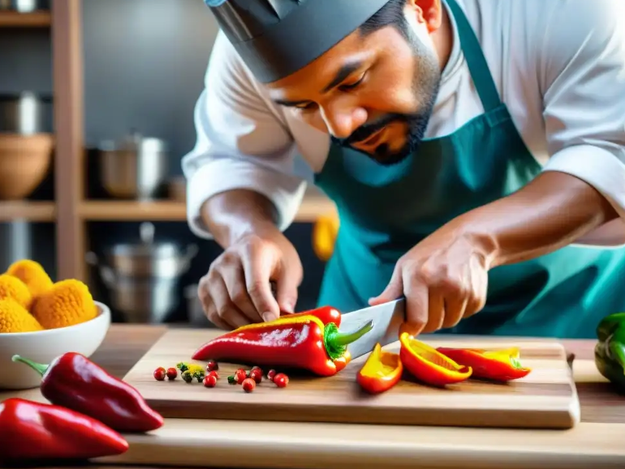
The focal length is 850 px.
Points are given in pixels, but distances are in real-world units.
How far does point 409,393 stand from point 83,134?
215cm

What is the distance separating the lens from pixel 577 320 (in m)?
1.51

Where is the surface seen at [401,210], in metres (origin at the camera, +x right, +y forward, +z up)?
(0.16, 1.51, 0.04)

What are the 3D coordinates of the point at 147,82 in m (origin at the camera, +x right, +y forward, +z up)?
(-0.57, 2.91, 0.52)

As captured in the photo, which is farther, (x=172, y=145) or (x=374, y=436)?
(x=172, y=145)

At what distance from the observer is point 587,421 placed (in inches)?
37.5

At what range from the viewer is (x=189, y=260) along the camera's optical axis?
2.64m

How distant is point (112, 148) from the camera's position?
2.55 meters

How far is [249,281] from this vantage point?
126cm

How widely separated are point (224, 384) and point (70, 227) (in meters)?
1.73

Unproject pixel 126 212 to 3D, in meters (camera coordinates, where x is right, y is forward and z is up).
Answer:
(-0.57, 2.60, 0.07)

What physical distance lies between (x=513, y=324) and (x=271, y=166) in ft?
1.72

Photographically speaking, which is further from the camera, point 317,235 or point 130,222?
point 130,222

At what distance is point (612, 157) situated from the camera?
121 cm

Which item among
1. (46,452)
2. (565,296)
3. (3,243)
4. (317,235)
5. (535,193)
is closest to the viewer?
(46,452)

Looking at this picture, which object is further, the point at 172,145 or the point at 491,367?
the point at 172,145

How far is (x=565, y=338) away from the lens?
4.96ft

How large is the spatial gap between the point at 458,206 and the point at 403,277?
1.16 ft

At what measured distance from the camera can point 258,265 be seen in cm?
127

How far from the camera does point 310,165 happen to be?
158cm

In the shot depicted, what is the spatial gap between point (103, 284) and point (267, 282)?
170 cm

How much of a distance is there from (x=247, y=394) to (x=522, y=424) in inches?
12.4

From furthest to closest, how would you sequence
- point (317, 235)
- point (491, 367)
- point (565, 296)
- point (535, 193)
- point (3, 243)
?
1. point (3, 243)
2. point (317, 235)
3. point (565, 296)
4. point (535, 193)
5. point (491, 367)
